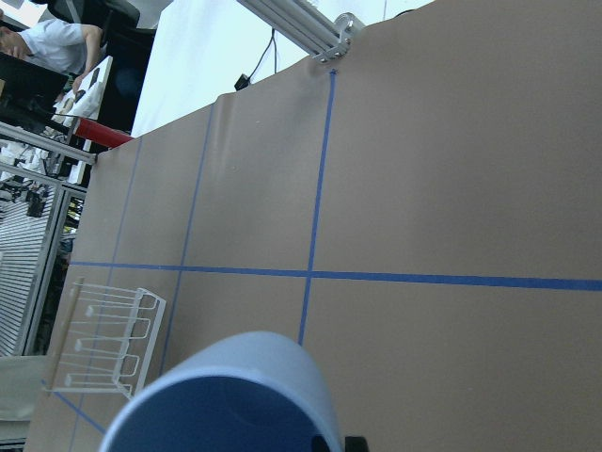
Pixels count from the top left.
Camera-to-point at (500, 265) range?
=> Estimated at 46.3 cm.
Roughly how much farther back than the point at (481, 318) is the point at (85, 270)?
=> The point at (85, 270) sits 99.8 cm further back.
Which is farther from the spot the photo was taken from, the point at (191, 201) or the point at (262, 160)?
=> The point at (191, 201) is further.
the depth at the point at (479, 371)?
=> The camera is 45.2 cm from the point at (479, 371).
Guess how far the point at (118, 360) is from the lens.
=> 108.8 cm from the camera.
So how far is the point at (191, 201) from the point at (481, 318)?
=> The distance is about 73.4 cm.
